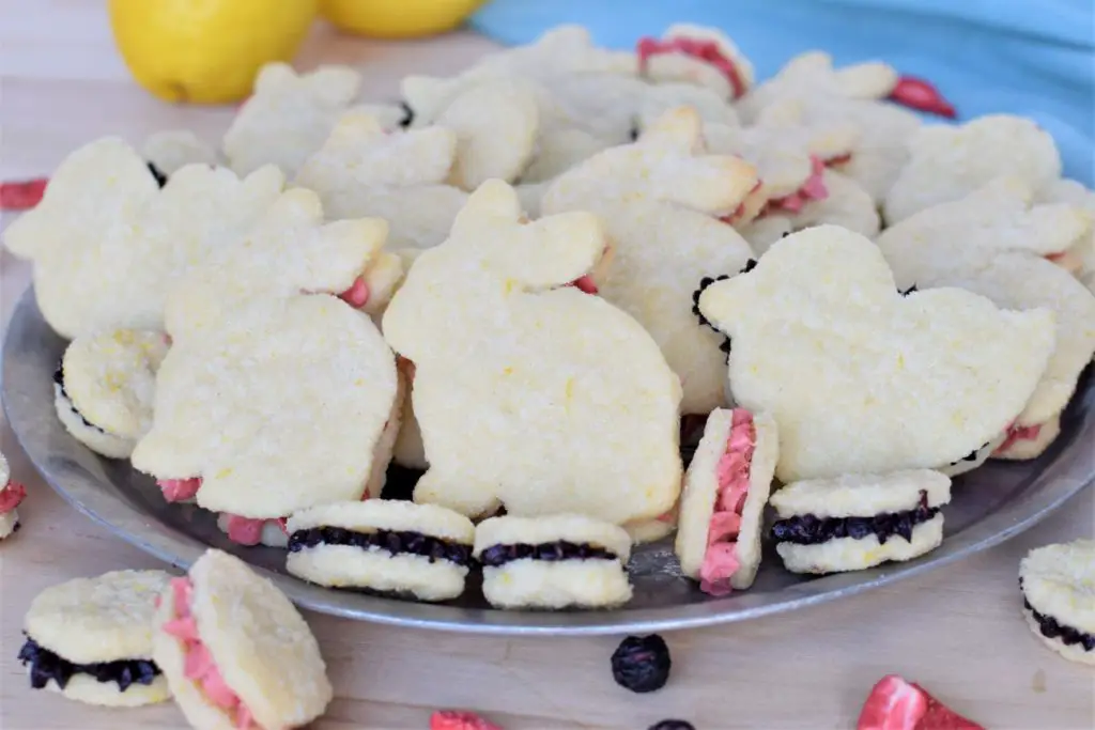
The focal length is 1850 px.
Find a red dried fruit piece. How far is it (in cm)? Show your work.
Position in the image: (921, 97)
Edge pixels: (895, 86), (957, 112)
Size in pixels = sqrt((957 - 895)^2 + (112 - 86)^2) = 67 px
Real size ≈ 2.1 cm
Distance from the camera = focal length * real size / size in pixels = 1850 * 2.1 / 67 = 58.0 cm
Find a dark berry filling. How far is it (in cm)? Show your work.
Position in the image: (383, 543)
Edge pixels: (291, 534), (471, 552)
Size in pixels = sqrt((471 - 291)^2 + (552 - 534)^2) = 181 px
Real size ≈ 3.6 cm
Distance from the camera = focal length * real size / size in pixels = 1850 * 3.6 / 181 = 36.8 cm
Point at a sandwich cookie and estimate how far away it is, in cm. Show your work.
Position in the image: (859, 519)
Edge pixels: (773, 536), (949, 500)
Size in pixels = sqrt((949 - 773)^2 + (536 - 500)^2) = 180 px
Real size ≈ 3.6 cm
Distance from the camera = focal length * real size / size in pixels = 1850 * 3.6 / 180 = 37.0 cm
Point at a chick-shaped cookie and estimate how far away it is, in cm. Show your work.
Position in the image: (869, 357)
Edge pixels: (702, 311), (1028, 397)
Size in pixels = sqrt((1028 - 702)^2 + (397 - 311)^2) = 337 px
Real size ≈ 7.2 cm
Distance from the camera = focal length * real size / size in pixels = 1850 * 7.2 / 337 = 39.5 cm
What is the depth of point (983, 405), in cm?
39.4
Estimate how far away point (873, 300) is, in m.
0.404
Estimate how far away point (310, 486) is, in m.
0.386
